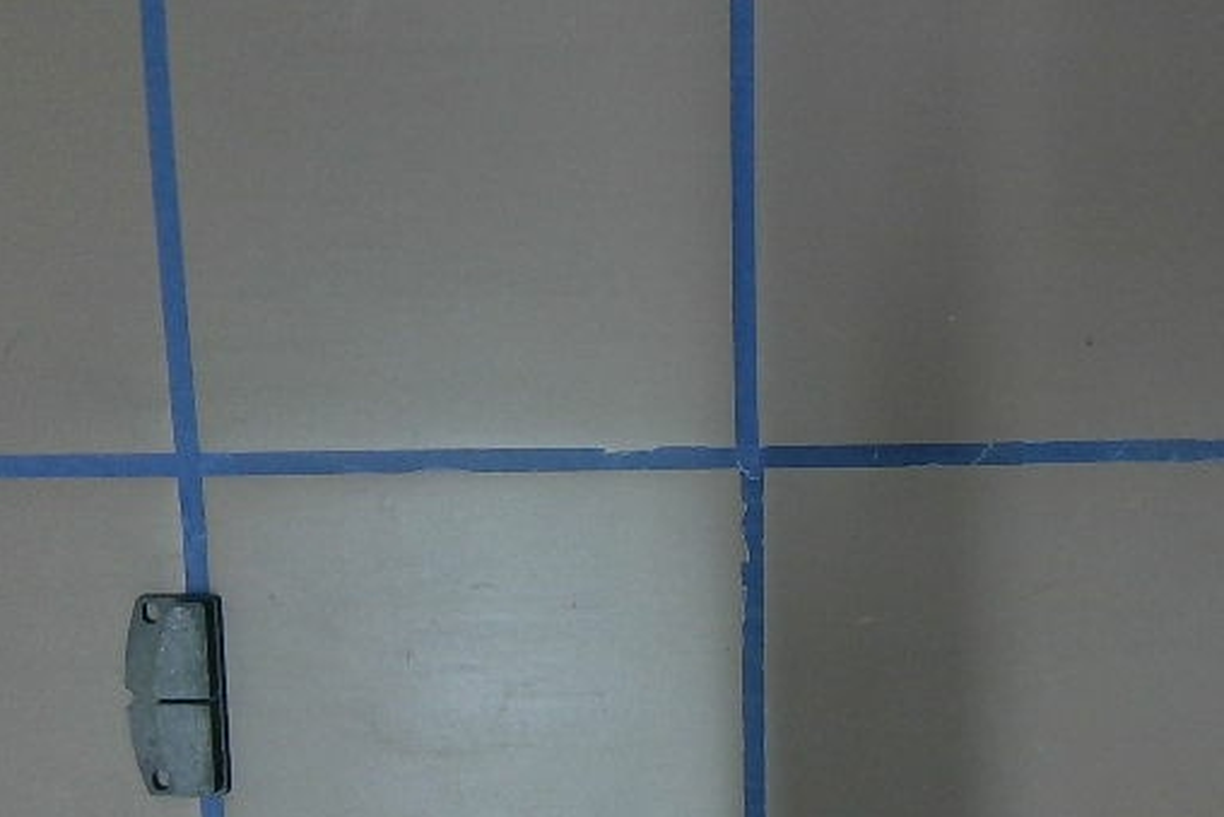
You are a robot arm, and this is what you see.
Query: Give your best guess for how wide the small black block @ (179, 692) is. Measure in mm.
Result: ~42 millimeters.
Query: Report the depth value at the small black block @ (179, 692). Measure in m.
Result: ~0.481 meters.
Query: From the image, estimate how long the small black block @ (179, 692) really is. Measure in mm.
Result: ~89 millimeters.
